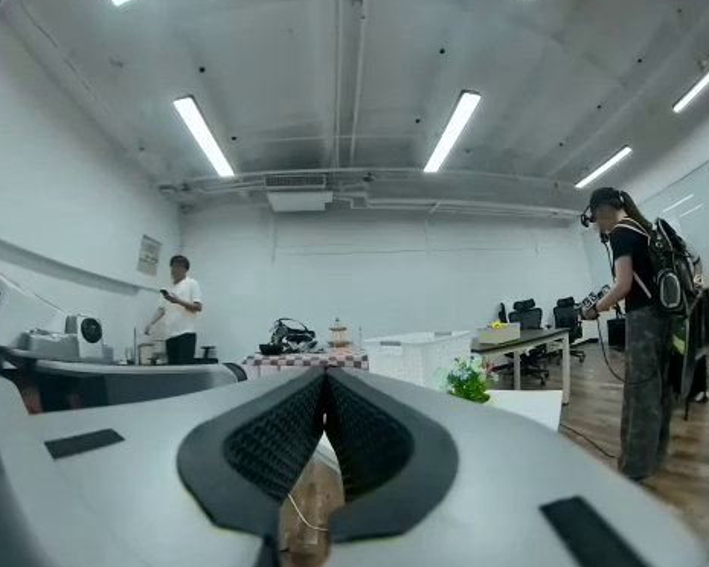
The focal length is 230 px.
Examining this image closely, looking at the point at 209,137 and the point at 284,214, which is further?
the point at 284,214

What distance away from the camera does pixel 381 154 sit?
11.071ft

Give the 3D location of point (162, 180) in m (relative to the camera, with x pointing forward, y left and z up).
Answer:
(2.517, 2.870, 1.474)

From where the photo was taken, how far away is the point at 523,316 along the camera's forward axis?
3137 mm

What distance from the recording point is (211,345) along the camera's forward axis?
3207mm

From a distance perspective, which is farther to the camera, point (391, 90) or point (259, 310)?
point (259, 310)

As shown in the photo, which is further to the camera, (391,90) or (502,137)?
(502,137)

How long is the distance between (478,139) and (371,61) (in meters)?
2.23

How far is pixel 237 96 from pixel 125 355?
3.53 m

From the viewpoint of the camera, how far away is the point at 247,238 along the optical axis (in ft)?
11.46

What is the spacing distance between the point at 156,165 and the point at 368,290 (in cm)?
365.6

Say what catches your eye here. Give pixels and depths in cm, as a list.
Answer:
- flowers [468, 380]: 49.0 cm

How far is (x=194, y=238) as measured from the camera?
3.37 metres

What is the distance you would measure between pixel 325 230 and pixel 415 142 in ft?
6.66

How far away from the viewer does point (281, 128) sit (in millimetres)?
2434

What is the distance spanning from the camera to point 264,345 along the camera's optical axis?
189.5 centimetres

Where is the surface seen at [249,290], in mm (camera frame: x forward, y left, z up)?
(3397, 1644, -139)

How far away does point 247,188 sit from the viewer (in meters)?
3.02
